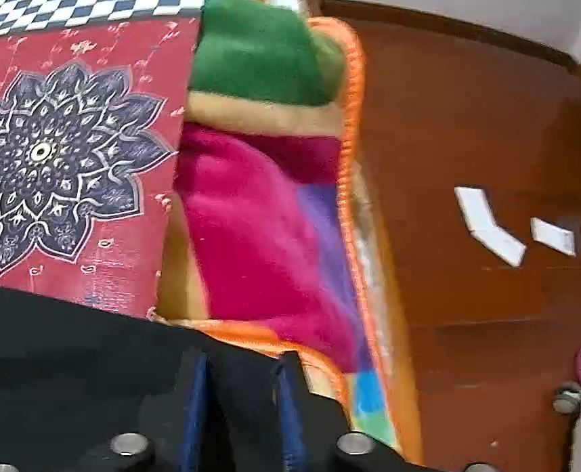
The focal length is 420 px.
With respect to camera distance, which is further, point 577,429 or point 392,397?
point 577,429

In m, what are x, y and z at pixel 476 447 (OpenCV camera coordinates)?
(0.342, 0.361, 0.624)

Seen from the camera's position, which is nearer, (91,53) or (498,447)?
(91,53)

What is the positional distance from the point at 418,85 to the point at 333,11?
47.9 centimetres

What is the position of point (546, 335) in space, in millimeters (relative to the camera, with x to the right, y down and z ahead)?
(556, 197, 763)

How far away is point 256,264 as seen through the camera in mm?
192

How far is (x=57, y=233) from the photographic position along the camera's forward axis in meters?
0.150

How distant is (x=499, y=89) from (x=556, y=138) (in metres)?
0.267

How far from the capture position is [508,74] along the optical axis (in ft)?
4.564

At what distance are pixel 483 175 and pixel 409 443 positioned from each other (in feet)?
3.046

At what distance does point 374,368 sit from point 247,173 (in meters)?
0.137

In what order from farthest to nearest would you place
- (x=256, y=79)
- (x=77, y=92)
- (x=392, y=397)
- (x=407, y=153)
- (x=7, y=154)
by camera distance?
1. (x=407, y=153)
2. (x=392, y=397)
3. (x=256, y=79)
4. (x=77, y=92)
5. (x=7, y=154)

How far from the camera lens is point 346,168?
0.271 m

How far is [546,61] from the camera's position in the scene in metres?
1.579

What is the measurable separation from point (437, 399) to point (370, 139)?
64.3 centimetres

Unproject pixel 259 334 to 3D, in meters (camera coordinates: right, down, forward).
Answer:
(-0.012, 0.041, 0.171)

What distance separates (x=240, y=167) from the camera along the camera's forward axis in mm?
212

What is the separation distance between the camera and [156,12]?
0.226 meters

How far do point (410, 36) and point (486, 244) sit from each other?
94.3 centimetres

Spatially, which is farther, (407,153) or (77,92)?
(407,153)

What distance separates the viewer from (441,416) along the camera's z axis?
65.6 cm

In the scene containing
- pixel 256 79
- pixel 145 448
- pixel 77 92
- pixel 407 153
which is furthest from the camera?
pixel 407 153

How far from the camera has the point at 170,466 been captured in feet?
0.219
